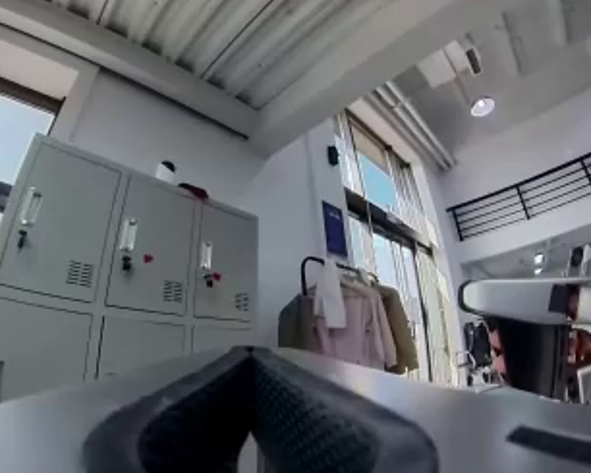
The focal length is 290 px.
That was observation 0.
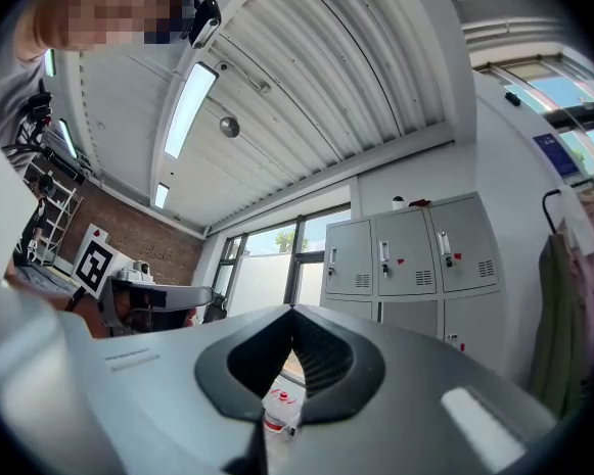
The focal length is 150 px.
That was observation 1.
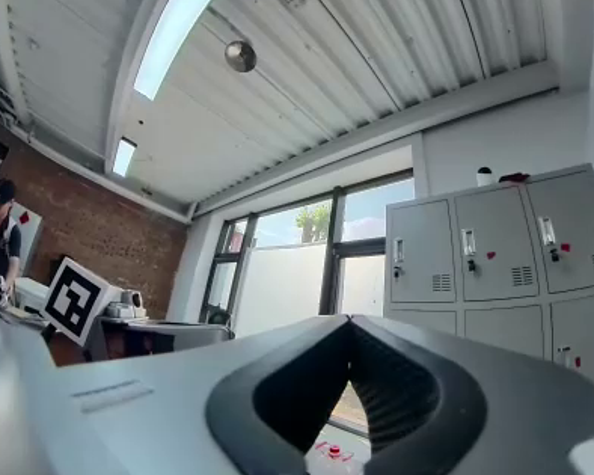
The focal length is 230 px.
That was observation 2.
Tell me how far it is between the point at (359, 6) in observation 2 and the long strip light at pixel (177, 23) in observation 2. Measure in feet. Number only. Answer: 3.6
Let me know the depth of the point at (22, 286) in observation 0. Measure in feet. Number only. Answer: 1.7
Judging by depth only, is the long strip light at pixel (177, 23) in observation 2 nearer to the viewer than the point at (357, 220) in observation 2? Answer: yes
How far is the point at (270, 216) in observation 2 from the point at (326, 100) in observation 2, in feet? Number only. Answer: 6.8
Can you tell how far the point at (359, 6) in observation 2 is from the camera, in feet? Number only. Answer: 3.0
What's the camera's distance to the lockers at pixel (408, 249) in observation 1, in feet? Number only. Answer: 2.2
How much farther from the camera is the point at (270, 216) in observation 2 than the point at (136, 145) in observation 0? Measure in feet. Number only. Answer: 6.9
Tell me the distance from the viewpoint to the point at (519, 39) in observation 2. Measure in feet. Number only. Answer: 2.2
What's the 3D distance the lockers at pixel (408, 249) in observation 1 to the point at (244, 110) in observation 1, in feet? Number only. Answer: 6.1
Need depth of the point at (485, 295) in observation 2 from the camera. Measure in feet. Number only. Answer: 2.1
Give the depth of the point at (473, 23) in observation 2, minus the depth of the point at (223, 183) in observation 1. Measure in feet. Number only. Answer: -5.6
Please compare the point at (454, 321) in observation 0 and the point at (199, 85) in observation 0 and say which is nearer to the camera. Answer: point at (199, 85) in observation 0
